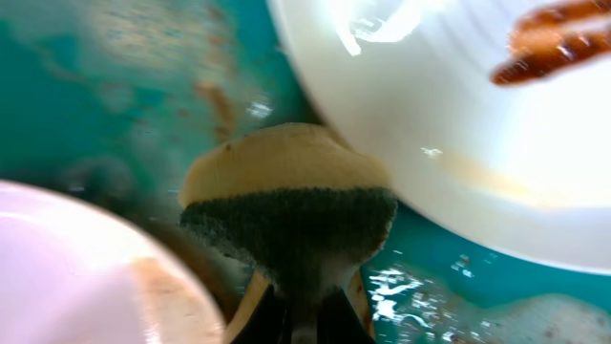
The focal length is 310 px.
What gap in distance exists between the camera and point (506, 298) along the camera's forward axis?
10.7 centimetres

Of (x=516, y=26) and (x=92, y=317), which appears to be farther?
(x=92, y=317)

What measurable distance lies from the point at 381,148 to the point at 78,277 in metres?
0.135

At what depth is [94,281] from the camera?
129 millimetres

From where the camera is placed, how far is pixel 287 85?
10.6cm

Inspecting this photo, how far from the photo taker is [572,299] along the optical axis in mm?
104

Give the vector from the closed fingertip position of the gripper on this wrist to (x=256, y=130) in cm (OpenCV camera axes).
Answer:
(-1.6, -4.9, 1.5)

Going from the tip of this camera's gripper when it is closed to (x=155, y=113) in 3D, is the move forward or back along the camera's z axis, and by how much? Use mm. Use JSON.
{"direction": "forward", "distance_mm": 20}

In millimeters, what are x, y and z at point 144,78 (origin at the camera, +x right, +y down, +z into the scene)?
(-58, -34, 114)

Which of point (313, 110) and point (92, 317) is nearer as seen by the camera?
point (313, 110)

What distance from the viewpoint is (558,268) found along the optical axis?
0.103m

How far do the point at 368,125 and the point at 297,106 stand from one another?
0.083ft

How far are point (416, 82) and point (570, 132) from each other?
0.158 feet

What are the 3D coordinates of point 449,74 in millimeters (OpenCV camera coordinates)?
(45, -30, 95)

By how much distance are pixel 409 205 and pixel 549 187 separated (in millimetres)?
44

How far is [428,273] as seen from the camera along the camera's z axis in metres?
0.110

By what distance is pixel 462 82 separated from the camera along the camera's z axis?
0.095 m

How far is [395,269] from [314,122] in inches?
2.37

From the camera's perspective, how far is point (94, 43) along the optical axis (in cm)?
11.4

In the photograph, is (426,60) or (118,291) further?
(118,291)

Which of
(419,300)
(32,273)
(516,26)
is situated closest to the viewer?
(516,26)

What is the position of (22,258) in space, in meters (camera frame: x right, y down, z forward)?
(-0.120, 0.038, 0.132)

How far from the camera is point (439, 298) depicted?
0.363 ft

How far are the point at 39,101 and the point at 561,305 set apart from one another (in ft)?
0.678

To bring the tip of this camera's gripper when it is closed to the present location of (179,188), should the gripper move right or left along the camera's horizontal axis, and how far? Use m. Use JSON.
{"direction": "left", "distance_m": 0.047}

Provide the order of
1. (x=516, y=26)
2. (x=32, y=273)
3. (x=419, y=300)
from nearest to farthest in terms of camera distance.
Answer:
(x=516, y=26) → (x=419, y=300) → (x=32, y=273)

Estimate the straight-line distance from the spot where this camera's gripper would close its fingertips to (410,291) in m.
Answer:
0.044
